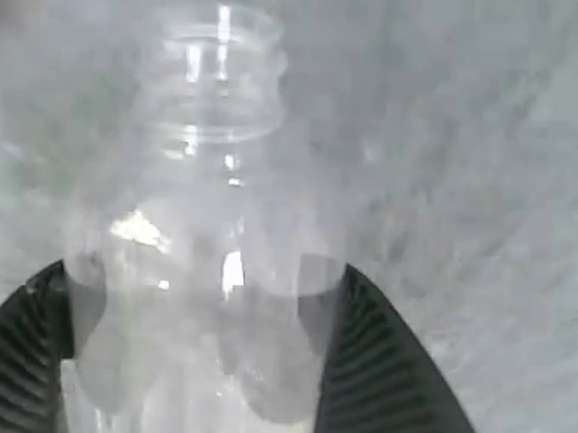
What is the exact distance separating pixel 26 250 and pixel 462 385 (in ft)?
0.452

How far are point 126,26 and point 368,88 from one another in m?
0.065

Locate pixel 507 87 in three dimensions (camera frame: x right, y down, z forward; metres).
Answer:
(0.057, -0.034, 0.186)

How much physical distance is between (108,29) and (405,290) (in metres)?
0.112

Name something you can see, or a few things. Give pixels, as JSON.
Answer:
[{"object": "clear uncapped bottle", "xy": [220, 93]}]

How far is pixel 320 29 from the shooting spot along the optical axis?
0.171m

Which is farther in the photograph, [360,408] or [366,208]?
[366,208]

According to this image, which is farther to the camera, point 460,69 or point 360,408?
point 460,69

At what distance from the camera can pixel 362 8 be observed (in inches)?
6.73

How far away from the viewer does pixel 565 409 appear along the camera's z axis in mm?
233

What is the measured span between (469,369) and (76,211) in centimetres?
12.8

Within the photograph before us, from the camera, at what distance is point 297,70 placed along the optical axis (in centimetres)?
17.5

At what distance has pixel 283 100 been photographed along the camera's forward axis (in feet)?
0.572

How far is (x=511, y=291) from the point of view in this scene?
212 mm

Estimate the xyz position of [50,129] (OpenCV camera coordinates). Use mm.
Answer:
(-62, -22, 170)

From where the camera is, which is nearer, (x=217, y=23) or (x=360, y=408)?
(x=360, y=408)

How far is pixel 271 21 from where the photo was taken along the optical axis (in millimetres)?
168

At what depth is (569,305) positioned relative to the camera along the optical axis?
217 mm
